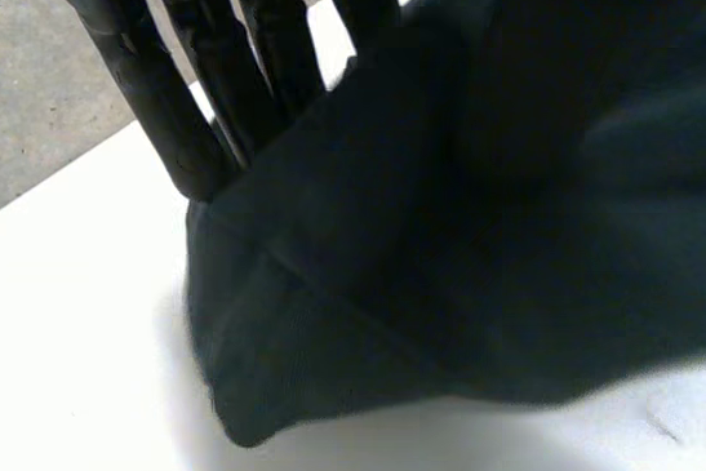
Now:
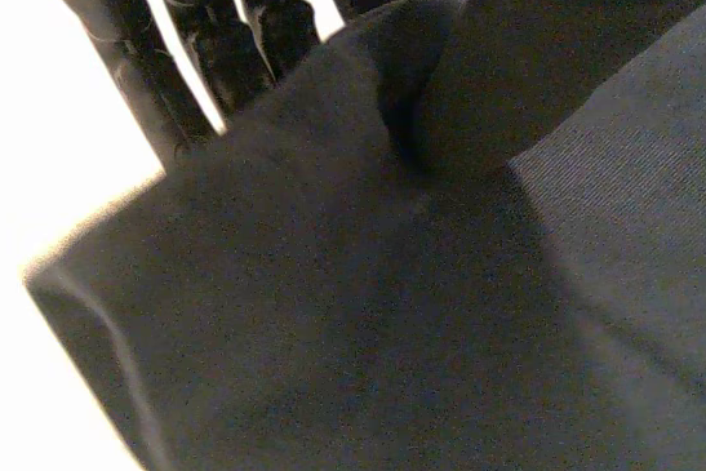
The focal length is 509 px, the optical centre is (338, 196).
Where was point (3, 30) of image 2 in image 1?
out of view
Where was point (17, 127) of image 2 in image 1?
out of view
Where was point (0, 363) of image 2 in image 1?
out of view
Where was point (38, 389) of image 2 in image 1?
out of view
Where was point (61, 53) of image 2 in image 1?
out of view
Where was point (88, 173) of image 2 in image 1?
out of view
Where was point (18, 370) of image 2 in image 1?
out of view
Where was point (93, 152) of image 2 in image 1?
out of view
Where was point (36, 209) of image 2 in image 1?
out of view
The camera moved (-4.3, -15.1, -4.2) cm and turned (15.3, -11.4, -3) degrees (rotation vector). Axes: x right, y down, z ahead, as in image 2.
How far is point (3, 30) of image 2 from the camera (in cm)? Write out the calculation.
In image 1: out of view, so can't triangulate
Estimated depth ~ 49.0 cm
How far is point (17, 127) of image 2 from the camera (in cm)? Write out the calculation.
In image 1: out of view, so can't triangulate
Estimated depth ~ 49.3 cm
